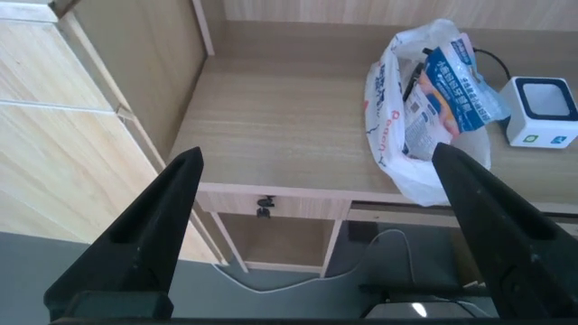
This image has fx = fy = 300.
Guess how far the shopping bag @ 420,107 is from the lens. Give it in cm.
The camera is 46.1 centimeters from the shopping bag @ 420,107.
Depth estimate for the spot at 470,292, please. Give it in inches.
41.4 inches, roughly.
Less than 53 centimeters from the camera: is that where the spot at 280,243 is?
no
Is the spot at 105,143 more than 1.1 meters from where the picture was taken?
no
